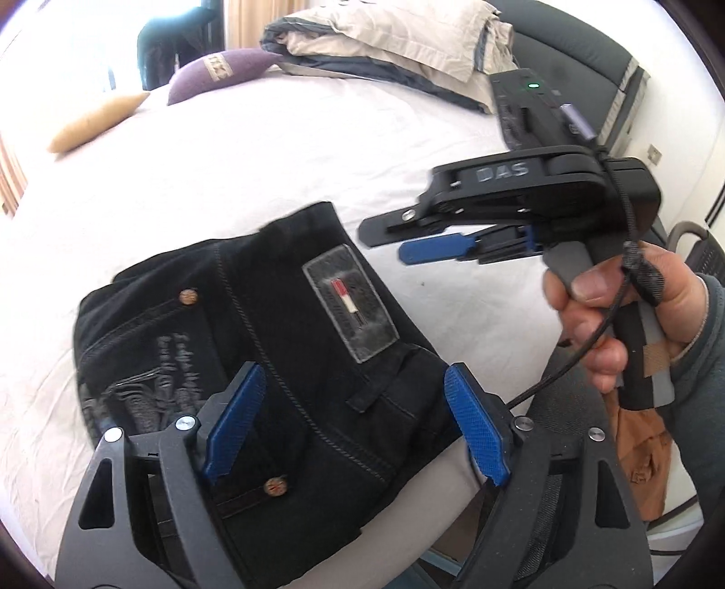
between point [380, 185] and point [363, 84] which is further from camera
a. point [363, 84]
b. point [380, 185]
a
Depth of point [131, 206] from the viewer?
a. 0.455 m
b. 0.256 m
b
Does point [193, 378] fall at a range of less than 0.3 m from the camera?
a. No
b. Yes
b
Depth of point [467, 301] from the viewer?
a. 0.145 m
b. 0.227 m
b
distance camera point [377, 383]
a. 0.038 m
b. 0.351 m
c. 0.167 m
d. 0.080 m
c
